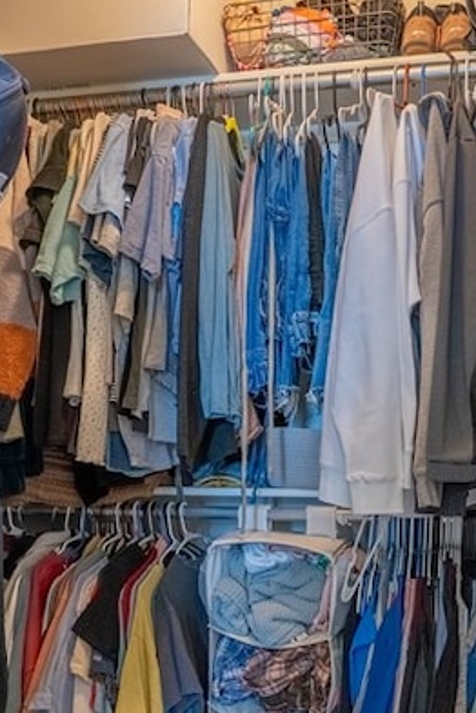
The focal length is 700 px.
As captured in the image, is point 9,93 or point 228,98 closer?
point 9,93

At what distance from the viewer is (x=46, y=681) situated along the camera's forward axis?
64.2 inches

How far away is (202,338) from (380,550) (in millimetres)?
657

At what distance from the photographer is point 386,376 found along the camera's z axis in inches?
57.0

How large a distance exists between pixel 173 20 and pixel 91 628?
4.63 ft

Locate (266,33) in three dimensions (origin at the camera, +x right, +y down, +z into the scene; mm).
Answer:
(96, -797, 2015)

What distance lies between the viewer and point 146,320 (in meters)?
1.71

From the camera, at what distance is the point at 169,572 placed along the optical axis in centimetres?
170

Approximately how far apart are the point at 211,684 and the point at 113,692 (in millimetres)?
236

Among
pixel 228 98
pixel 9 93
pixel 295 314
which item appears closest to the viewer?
pixel 9 93

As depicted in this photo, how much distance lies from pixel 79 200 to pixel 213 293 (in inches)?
14.4

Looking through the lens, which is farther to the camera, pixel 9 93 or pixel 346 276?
pixel 346 276

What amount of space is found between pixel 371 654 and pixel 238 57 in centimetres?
156

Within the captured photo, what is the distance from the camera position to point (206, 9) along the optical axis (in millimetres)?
1919

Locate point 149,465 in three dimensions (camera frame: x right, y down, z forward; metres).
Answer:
(-0.20, 0.28, 1.71)

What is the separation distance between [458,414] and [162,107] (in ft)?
3.54

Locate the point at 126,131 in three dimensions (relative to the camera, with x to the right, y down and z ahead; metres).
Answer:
(-0.24, -0.49, 1.82)

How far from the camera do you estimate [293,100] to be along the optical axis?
1.92 metres

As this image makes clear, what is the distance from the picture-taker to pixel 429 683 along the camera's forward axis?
1.38 m

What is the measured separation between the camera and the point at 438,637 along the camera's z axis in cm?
142

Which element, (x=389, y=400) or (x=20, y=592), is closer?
(x=389, y=400)

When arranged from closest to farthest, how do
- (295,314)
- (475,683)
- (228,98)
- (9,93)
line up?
(9,93)
(475,683)
(295,314)
(228,98)

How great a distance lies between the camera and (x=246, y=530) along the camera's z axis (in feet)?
5.68
